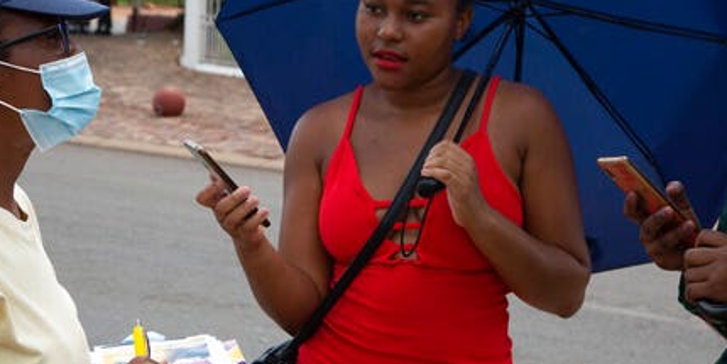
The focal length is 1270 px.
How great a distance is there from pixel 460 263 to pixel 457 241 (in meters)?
0.04

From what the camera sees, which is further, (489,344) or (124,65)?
(124,65)

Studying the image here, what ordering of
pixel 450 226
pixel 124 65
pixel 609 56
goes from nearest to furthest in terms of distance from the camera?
1. pixel 450 226
2. pixel 609 56
3. pixel 124 65

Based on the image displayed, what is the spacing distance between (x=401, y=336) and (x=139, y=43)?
21.1 metres

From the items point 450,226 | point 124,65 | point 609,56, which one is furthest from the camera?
point 124,65

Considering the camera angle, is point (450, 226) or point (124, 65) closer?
point (450, 226)

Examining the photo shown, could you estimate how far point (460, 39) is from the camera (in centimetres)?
262

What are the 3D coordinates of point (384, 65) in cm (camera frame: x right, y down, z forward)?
(4, -23, 251)

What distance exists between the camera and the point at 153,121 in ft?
47.2

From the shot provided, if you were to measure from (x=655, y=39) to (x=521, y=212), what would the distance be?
71 centimetres

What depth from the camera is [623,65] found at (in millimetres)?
2964

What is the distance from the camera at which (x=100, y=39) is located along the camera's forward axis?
23491 millimetres

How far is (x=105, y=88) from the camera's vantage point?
16842 millimetres

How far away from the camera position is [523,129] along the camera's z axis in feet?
8.15

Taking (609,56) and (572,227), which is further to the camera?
(609,56)

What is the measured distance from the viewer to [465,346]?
247 centimetres

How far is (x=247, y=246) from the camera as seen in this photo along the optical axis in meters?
2.47

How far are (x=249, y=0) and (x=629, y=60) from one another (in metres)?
0.97

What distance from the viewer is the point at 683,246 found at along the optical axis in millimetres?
2410

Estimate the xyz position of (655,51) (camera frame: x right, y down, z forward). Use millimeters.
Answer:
(677, -302, 2950)

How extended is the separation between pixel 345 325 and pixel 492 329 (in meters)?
0.29

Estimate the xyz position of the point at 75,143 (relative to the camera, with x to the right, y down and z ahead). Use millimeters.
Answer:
(-2922, -394, 12892)

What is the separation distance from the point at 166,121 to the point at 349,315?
12112 millimetres
